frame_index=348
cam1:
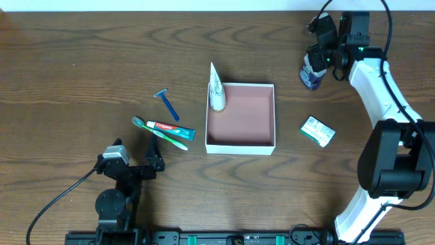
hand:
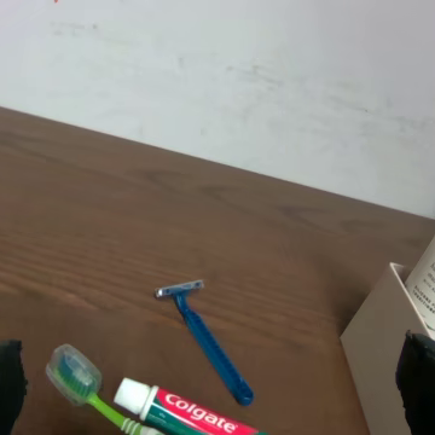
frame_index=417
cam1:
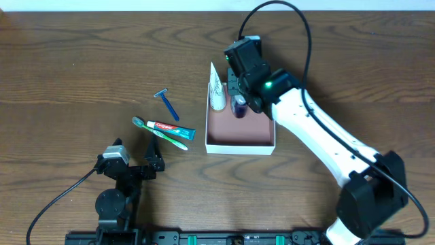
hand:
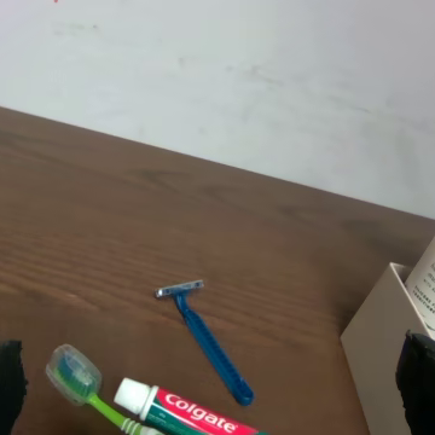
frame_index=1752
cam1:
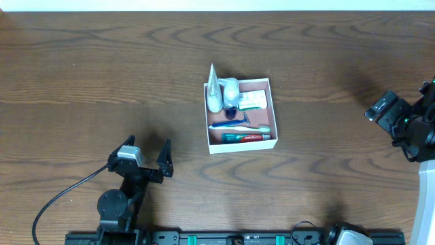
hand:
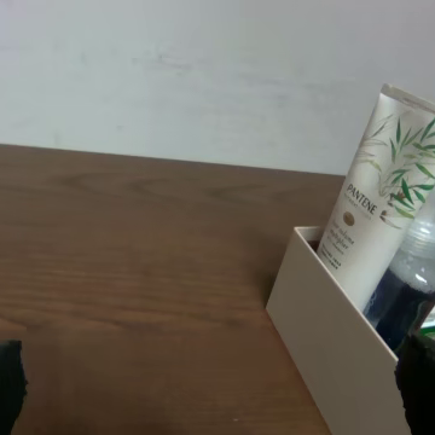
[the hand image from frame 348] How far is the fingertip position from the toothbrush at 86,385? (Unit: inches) Approximately 7.0 in
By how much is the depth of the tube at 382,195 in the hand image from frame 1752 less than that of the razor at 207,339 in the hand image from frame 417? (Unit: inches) 2.5 in
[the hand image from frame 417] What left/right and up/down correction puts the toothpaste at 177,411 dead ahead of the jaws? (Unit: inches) Left by 0.6 in, down by 5.5 in
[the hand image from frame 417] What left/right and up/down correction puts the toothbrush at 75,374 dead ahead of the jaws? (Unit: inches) Left by 3.1 in, down by 4.8 in
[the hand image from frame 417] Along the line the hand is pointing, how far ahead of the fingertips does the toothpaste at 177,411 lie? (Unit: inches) Approximately 3.6 in
